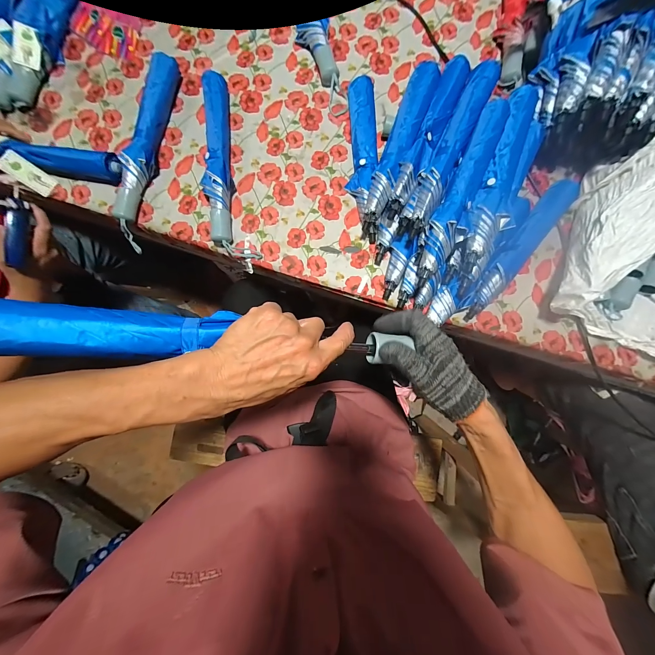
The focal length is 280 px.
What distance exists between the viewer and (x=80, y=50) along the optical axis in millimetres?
629

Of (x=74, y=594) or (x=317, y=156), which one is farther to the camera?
(x=317, y=156)

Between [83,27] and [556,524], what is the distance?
123.3 cm

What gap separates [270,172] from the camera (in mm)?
585

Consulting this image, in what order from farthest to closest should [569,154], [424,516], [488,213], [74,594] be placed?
1. [569,154]
2. [488,213]
3. [424,516]
4. [74,594]

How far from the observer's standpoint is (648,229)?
0.46 metres

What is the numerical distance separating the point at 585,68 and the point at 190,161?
0.73m

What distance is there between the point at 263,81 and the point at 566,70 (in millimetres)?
578

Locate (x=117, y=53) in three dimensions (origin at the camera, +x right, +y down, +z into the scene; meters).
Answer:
(-0.473, -0.617, 0.623)

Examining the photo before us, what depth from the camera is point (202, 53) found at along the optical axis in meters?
0.63

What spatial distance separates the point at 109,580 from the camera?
7.26 inches

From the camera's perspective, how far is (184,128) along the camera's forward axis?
608 mm

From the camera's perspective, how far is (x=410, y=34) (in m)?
0.62

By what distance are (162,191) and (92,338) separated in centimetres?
49.1

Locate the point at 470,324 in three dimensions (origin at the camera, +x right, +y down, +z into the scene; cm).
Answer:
(28.3, -0.7, 54.8)

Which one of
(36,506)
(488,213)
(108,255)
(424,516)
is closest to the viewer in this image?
(36,506)

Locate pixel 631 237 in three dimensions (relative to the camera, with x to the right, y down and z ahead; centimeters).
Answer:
(51.2, -15.1, 46.7)

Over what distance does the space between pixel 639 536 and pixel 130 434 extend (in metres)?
1.65

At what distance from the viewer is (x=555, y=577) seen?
0.27 meters

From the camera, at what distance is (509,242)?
0.55m

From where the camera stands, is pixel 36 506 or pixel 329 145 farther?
pixel 329 145

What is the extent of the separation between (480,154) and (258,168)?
0.42m

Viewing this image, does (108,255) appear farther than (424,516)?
Yes
